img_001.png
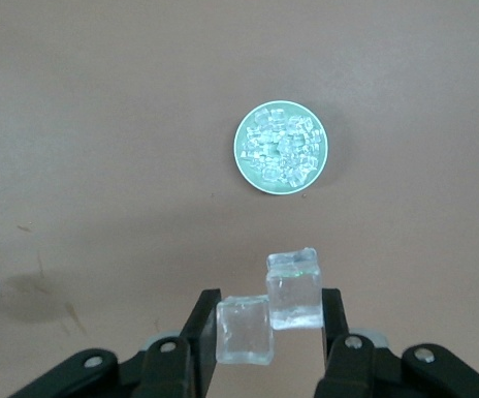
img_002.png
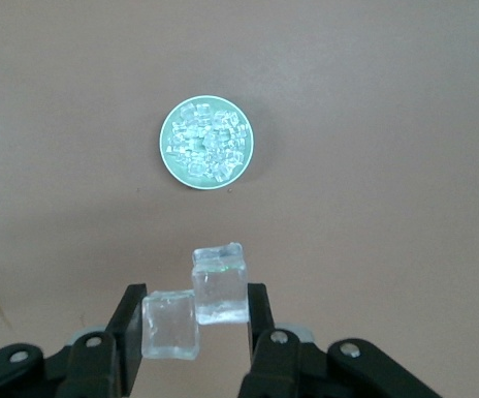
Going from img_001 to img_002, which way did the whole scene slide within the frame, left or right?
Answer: left
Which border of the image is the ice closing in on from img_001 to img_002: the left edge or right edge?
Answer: left edge
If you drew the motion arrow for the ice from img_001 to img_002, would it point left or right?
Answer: left
